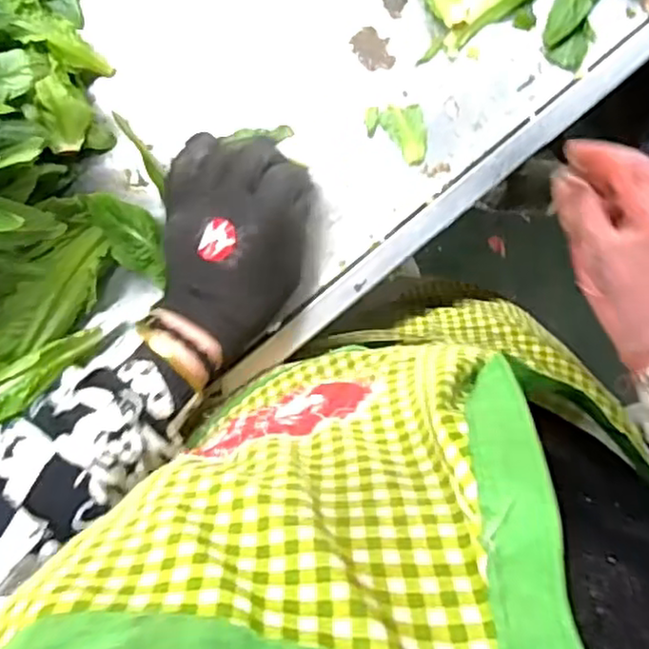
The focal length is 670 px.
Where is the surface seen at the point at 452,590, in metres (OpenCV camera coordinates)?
(0.037, 0.074, 0.208)

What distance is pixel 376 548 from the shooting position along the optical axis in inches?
8.87

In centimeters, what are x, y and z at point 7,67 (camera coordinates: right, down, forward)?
(-19.0, -15.4, 38.6)

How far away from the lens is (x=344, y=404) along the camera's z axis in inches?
12.72

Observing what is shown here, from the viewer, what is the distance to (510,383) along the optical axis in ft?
0.905

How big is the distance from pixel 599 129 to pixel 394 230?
85.7 centimetres

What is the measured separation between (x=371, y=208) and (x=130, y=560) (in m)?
0.323

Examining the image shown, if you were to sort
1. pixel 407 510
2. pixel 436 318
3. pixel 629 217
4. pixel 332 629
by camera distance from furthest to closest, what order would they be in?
1. pixel 436 318
2. pixel 629 217
3. pixel 407 510
4. pixel 332 629

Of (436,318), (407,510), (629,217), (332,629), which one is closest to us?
(332,629)

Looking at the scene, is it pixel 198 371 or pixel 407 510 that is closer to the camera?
pixel 407 510

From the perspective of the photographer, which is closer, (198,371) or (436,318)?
(198,371)

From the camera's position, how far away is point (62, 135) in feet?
1.500

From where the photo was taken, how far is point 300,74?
48.2cm

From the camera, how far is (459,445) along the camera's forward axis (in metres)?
0.241

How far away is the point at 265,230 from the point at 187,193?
0.196ft

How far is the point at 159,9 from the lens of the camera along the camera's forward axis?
479 millimetres

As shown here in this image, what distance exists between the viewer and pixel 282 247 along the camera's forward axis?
44.1 cm

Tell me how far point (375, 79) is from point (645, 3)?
20.8 cm

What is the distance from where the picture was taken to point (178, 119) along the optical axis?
48.9cm

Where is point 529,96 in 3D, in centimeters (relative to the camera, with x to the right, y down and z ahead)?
(15.2, -16.8, 47.3)

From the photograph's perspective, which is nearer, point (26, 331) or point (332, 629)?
point (332, 629)

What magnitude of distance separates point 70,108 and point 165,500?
0.316 meters

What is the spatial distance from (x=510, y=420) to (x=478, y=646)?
0.080m
